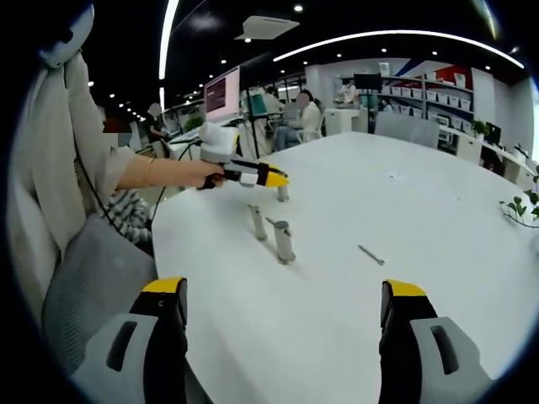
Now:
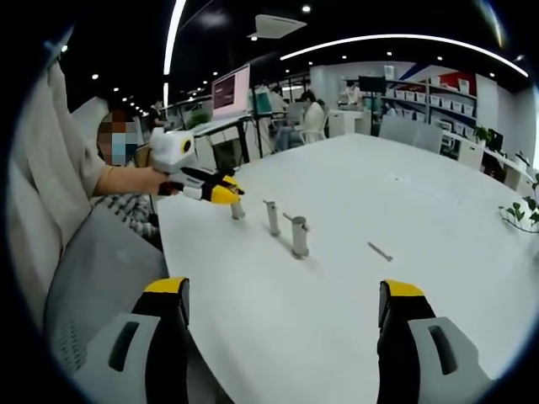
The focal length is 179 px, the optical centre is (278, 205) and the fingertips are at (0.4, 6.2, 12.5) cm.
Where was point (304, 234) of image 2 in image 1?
[287, 239]
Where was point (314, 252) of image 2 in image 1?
[301, 256]
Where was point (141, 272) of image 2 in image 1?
[132, 278]
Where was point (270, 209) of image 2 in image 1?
[255, 214]
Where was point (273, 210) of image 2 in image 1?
[257, 215]
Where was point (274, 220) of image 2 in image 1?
[259, 224]
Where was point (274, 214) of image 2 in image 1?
[259, 218]
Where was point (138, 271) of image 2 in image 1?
[130, 277]
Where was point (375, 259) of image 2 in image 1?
[365, 263]
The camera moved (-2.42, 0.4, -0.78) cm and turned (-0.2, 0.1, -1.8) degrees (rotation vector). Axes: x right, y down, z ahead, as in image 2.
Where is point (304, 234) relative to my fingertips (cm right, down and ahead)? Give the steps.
Match in image 1: (287, 239)
Lens distortion: small
With the camera's turn undone = (287, 239) rotated by (0.2, -0.1, 1.8) degrees = (286, 239)
Shift in x = 286 − 304 = -18 px
Pixels from centre = 286 − 278 = 8 px
Depth = (focal length × move right − pixels from centre × move ahead) ÷ shift = (179 × (-2.42) − 8 × (-0.78)) ÷ (-18) = (-433.18 − (-6.24)) ÷ (-18) = -426.94 ÷ (-18) = 23.7 cm
Right of the camera = (x − centre x) × depth ÷ focal length = (304 − 278) × 23.7 ÷ 179 = 3.4 cm
Down from the camera = (y − centre y) × depth ÷ focal length = (234 − 205) × 23.7 ÷ 179 = 3.8 cm
Offset = (right, down, depth) − fingertips = (3.4, 3.8, 23.7) − (0.4, 6.2, 12.5) = (3.0, -2.4, 11.2) cm
Between the fingers? no
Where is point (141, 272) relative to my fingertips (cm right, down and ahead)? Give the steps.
Match in image 1: (132, 278)
Lens distortion: too large to triangulate
Depth by eye ≈ 21.0 cm
Right of the camera ≈ -22.3 cm
Down from the camera ≈ 10.9 cm
Offset = (right, down, depth) − fingertips = (-22.3, 10.9, 21.0) − (0.4, 6.2, 12.5) = (-22.7, 4.7, 8.5) cm
Between the fingers? no
